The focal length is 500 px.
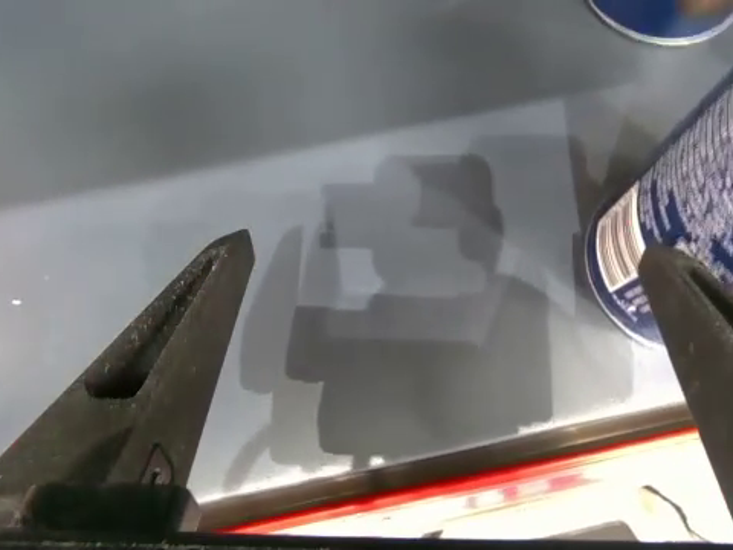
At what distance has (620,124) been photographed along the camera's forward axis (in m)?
0.182

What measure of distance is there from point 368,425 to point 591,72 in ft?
0.518

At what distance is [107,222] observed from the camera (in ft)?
0.651

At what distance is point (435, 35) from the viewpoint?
7.87 inches

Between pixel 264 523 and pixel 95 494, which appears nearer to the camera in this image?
pixel 95 494

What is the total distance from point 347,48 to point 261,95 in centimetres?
3.9

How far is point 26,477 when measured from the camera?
68 mm

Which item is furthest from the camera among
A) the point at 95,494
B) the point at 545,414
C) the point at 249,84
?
the point at 249,84

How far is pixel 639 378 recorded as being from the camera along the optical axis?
6.26 inches

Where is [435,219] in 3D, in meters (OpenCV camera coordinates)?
(0.026, -0.020, 0.183)

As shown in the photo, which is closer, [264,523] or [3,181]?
[264,523]

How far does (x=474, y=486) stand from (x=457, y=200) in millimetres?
99

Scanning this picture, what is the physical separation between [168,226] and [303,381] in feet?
0.258

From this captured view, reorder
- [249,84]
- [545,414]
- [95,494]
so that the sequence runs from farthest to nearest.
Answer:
1. [249,84]
2. [545,414]
3. [95,494]

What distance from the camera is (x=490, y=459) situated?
160mm

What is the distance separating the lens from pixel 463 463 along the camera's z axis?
0.161 m

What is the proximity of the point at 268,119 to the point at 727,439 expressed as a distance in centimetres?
18.0

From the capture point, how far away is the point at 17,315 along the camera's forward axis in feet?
0.637

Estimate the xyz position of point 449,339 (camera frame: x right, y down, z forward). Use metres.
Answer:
(0.029, 0.023, 0.172)

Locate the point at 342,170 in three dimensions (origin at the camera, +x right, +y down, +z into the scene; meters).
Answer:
(-0.008, -0.040, 0.191)

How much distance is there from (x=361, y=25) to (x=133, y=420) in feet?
0.592

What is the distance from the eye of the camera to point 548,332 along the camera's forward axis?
0.547ft
